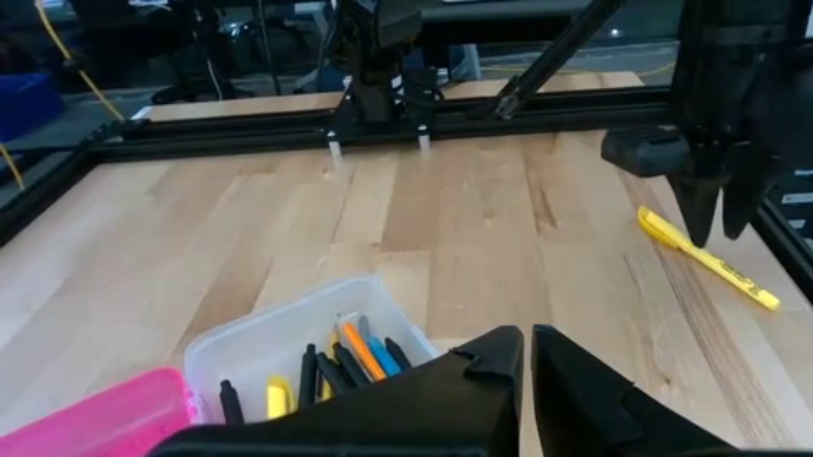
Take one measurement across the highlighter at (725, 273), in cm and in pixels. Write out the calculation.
Real span ≈ 13.1 cm
Edges: (638, 215), (777, 308)
Span in pixels = sqrt((777 - 638)^2 + (308 - 215)^2) = 167 px
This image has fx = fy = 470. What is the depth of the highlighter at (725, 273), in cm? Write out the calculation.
Depth = focal length * real span / span in pixels = 470 * 13.1 / 167 = 36.9 cm
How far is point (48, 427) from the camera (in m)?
0.267
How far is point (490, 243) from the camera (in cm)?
41.5
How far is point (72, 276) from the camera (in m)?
0.417
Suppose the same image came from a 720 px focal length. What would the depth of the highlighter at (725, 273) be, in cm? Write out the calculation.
Depth = focal length * real span / span in pixels = 720 * 13.1 / 167 = 56.5 cm
